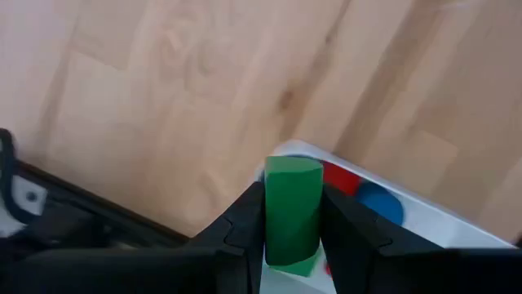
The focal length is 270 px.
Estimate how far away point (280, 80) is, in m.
0.21
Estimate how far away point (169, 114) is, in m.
0.23
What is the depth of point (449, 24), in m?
0.20
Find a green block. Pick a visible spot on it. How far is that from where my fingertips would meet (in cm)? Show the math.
Where the fingertips would meet: pixel (287, 196), depth ≈ 11.0 cm
Green block: pixel (292, 172), depth ≈ 8.7 cm
Ahead = object depth - fingertip depth = 8.7 - 11.0 = -2.3 cm
Right of the fingertips ≈ 0.0 cm
Down from the fingertips ≈ -1.2 cm
Distance = √(ahead² + right² + down²) = √((-2.3)² + 0.0² + (-1.2)²) = 2.6 cm
